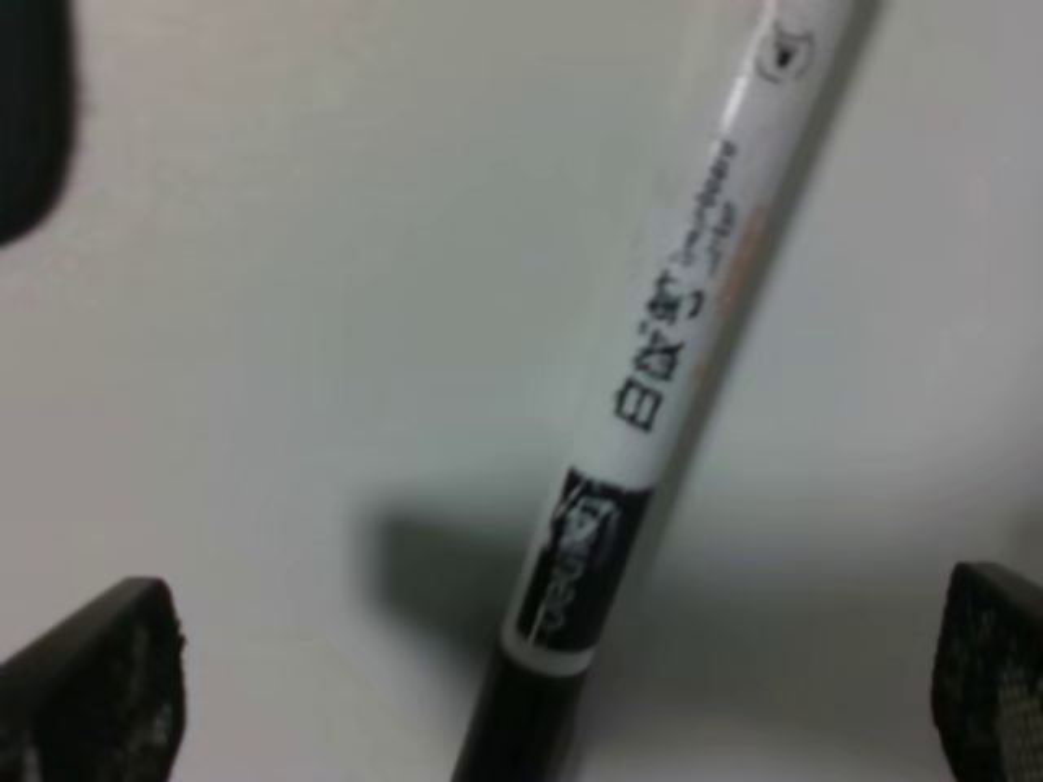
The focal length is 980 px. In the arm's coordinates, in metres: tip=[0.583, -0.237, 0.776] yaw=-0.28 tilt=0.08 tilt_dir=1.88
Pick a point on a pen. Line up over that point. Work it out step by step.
Pen: pixel (704, 232)
Where the gripper would land: (556, 560)
Offset right in the image: about 0.018 m
Offset up in the image: about 0.048 m
Image right, in the arm's axes = (cos(yaw), sin(yaw)) = (cos(-0.28), sin(-0.28)) = (0.961, -0.276)
Image up, in the arm's axes = (-sin(yaw), cos(yaw)) = (0.276, 0.961)
Move = offset right * image right + offset up * image up = 0.018 * (0.961, -0.276) + 0.048 * (0.276, 0.961) = (0.031, 0.041) m
Target = tip + move = (0.583, -0.237) + (0.031, 0.041) = (0.614, -0.196) m
Distance to move = sqrt(0.031^2 + 0.041^2) = 0.051 m
Already lined up (within 0.02 m)? 0.051 >= 0.02, so no
